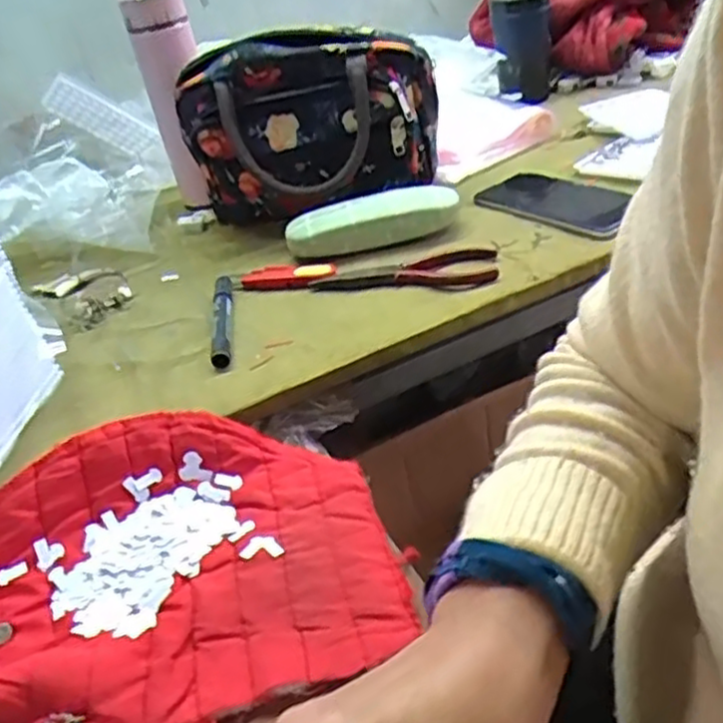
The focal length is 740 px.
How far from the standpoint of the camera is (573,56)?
38.81 inches

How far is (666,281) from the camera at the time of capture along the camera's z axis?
298 mm

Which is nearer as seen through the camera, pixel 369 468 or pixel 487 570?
pixel 487 570

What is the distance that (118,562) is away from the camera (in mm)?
433

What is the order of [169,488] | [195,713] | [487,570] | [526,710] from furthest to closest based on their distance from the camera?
[169,488]
[195,713]
[487,570]
[526,710]

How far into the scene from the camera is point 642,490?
332 millimetres

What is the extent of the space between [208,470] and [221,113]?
38.7 centimetres

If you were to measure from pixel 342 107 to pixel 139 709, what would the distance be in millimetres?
545

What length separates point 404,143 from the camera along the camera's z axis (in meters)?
0.717

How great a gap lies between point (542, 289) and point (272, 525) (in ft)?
0.921

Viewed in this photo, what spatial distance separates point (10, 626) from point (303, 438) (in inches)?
8.41

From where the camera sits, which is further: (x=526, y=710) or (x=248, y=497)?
(x=248, y=497)

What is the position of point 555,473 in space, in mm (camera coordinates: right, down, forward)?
(86, 49, 324)

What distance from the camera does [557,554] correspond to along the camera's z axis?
0.279 meters

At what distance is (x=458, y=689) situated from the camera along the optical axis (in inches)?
9.24

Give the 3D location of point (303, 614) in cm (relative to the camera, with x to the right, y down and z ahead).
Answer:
(-3.1, 13.4, 39.1)

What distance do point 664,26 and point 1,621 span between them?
3.502 feet

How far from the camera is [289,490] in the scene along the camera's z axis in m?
0.472

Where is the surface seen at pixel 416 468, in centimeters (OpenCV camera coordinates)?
(6.5, 12.6, 87.1)

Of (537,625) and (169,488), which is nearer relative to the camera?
(537,625)

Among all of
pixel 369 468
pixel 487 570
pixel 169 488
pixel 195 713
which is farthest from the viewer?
pixel 369 468

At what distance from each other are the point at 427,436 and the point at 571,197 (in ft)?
1.482

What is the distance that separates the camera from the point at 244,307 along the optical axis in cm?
62.7
